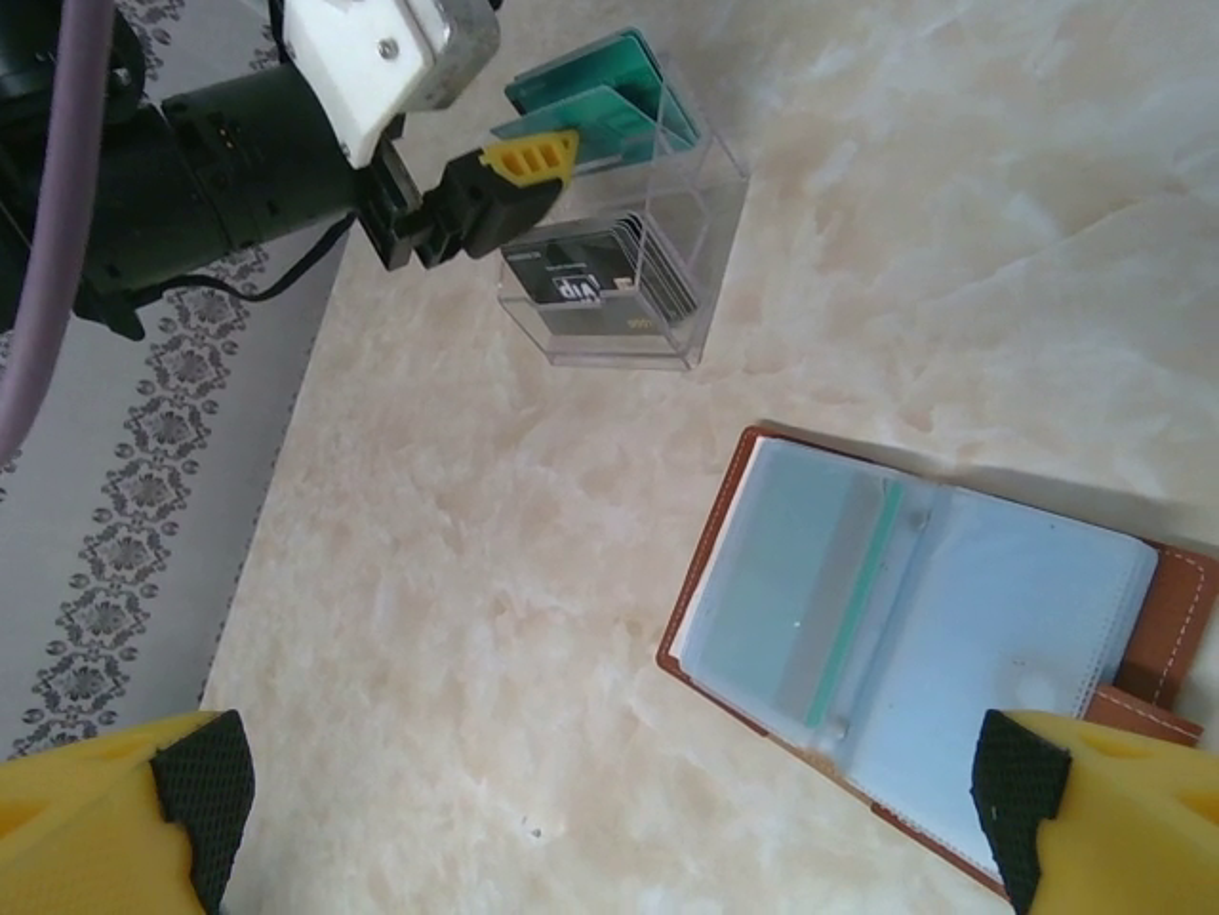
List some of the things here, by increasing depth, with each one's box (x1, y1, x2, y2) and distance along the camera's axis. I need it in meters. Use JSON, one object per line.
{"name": "brown leather card holder", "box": [657, 427, 1219, 894], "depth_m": 0.189}
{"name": "clear plastic box", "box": [499, 59, 749, 370], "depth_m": 0.327}

